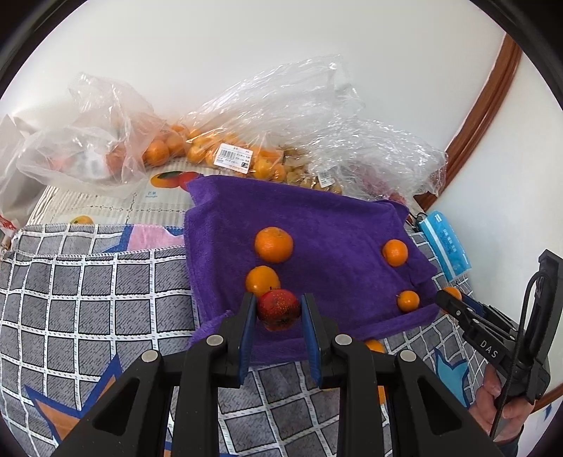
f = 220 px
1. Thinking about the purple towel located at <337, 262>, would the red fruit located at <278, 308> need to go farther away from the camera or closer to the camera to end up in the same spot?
Farther
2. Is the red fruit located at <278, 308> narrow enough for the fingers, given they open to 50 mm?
Yes
